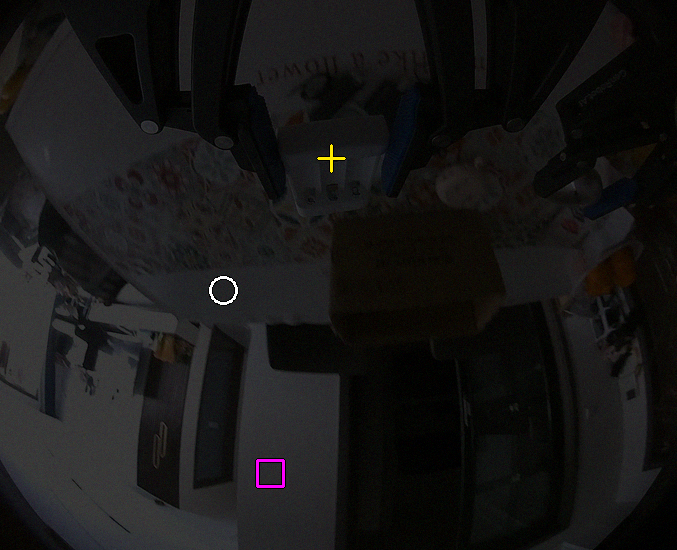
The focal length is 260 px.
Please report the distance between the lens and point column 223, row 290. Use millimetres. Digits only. 595
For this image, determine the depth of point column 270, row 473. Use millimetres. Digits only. 1077
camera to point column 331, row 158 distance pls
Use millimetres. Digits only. 102
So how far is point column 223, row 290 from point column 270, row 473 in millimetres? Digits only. 1249
